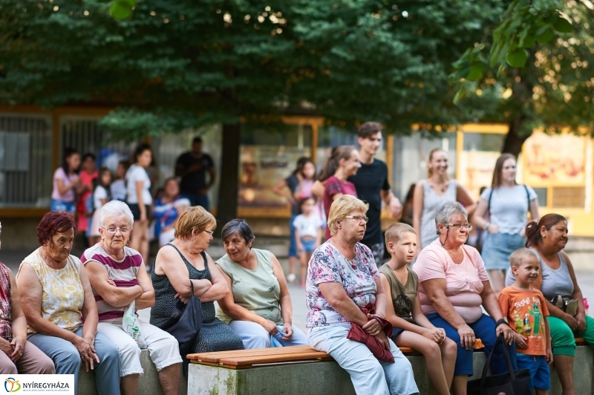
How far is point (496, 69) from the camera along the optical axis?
27.6m

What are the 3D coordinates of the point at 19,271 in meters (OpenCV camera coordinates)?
(-1.71, 0.46, 9.18)

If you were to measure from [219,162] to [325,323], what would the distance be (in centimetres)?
2381

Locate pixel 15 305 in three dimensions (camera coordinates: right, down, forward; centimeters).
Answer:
(-169, 65, 898)

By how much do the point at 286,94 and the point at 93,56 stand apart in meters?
3.71

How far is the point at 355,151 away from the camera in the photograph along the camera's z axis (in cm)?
1332

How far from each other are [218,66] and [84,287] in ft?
52.2

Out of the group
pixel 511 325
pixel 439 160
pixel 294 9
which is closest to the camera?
pixel 511 325

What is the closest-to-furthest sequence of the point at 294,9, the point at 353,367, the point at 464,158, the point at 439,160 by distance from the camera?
the point at 353,367 < the point at 439,160 < the point at 294,9 < the point at 464,158

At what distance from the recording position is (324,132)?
34.7 m

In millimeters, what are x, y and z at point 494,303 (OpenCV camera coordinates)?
(1509, 810, 11405)

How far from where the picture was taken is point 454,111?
93.3 feet

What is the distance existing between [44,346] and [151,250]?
1737cm

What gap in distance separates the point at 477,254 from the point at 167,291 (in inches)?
101

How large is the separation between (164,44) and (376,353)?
15.6 m

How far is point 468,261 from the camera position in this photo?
1140 centimetres

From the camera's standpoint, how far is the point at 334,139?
35026 millimetres

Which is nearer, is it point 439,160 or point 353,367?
point 353,367

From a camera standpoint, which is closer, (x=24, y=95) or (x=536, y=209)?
(x=536, y=209)

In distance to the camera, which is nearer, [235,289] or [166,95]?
[235,289]

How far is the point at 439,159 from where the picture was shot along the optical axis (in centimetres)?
1470

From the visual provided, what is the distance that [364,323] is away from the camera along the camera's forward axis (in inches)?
386

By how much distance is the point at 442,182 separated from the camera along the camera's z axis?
15.0 m
